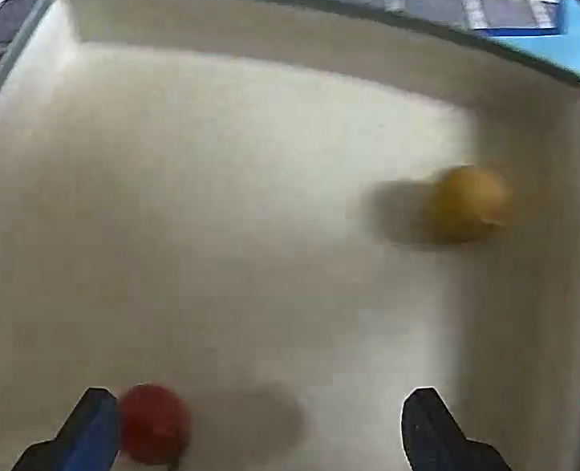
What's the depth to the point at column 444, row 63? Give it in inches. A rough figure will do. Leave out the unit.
7
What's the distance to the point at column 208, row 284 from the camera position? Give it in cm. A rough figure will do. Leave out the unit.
15
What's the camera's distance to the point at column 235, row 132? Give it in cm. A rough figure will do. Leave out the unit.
17
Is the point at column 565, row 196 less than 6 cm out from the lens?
No.
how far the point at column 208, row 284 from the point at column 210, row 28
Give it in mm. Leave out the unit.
98
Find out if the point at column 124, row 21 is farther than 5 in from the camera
Yes.
